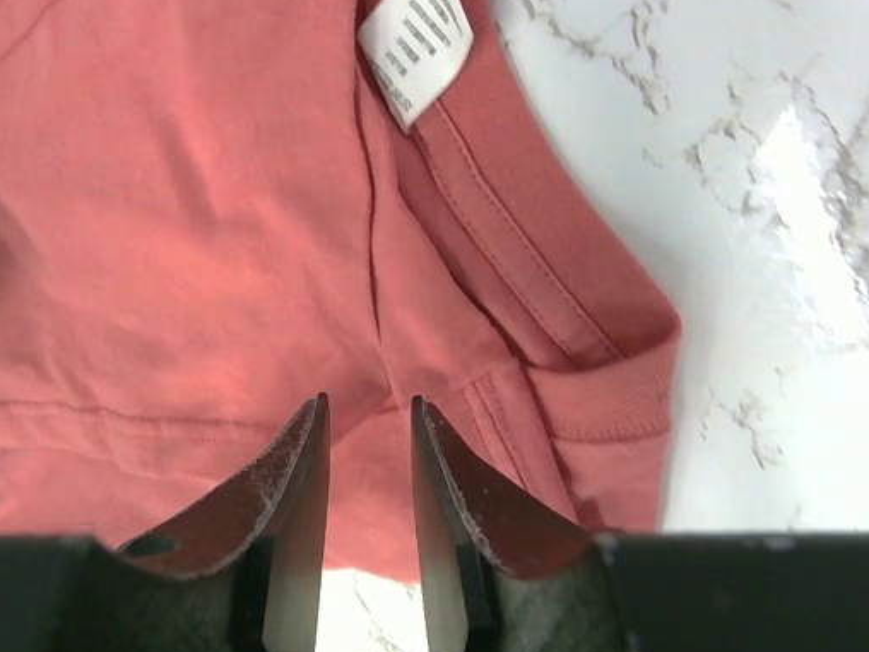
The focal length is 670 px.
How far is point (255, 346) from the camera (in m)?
0.217
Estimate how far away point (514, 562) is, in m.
0.064
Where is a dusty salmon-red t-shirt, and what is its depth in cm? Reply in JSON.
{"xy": [127, 98], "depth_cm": 20.5}
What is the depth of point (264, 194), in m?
0.196
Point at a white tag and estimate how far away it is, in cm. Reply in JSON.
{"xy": [416, 38], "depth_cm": 15.9}
